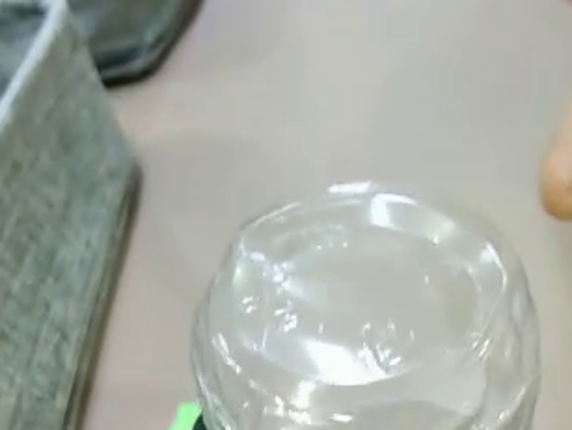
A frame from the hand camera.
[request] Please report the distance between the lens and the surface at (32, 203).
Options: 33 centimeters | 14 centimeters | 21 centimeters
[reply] 21 centimeters
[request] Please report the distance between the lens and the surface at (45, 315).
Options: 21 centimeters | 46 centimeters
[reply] 21 centimeters
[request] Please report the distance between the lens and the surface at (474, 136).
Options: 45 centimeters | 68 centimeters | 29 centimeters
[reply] 29 centimeters
